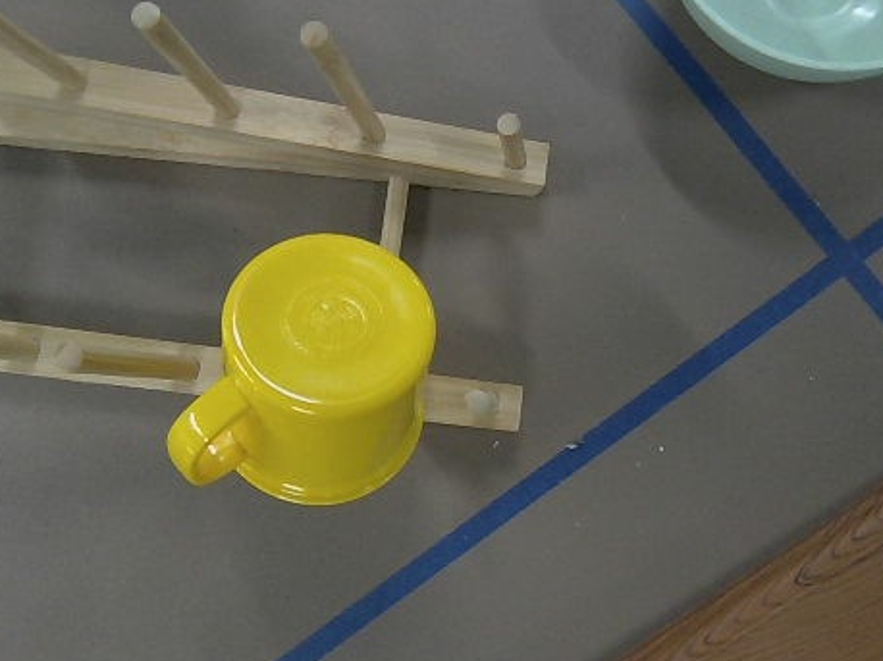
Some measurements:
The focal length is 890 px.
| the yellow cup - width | 2.3 inches |
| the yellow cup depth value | 10.3 inches |
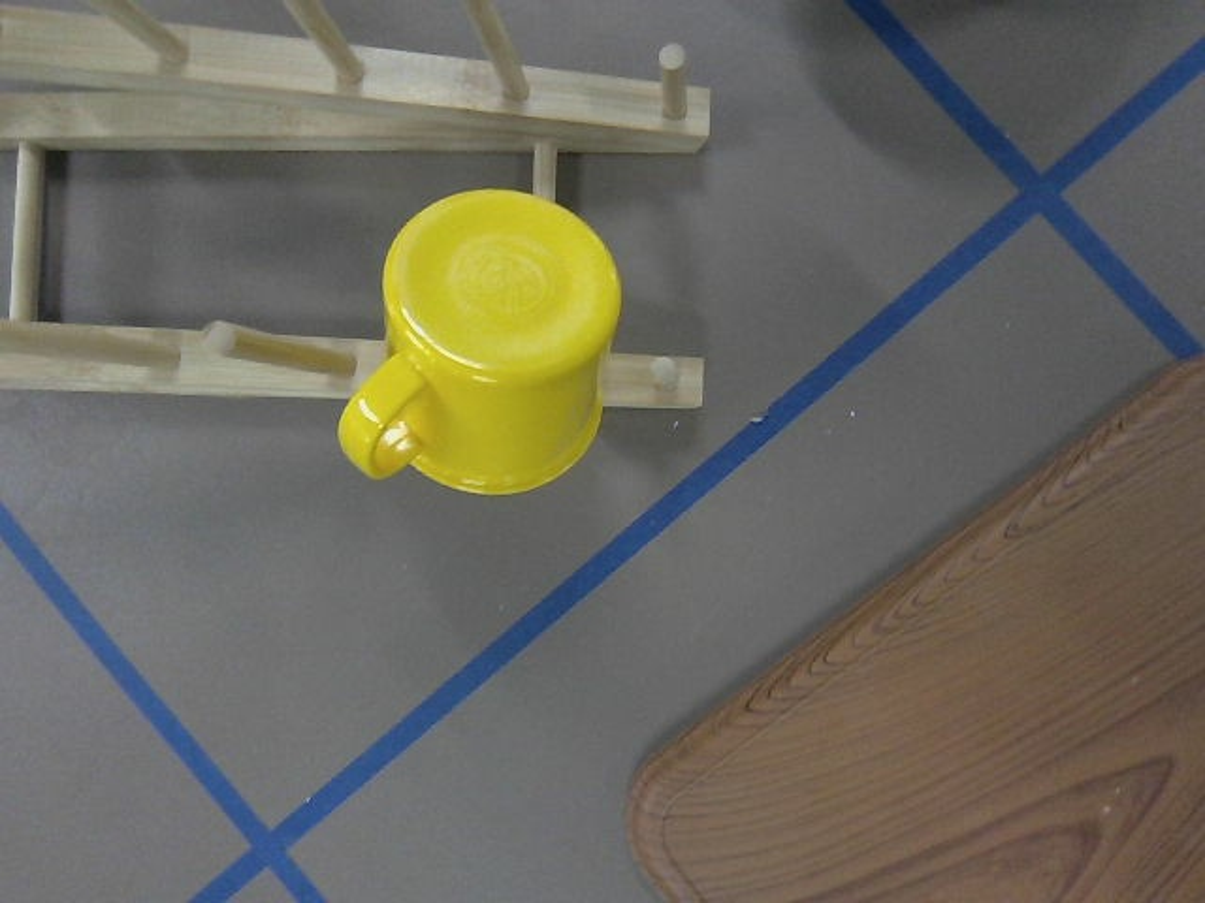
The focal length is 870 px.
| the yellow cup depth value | 9.4 inches |
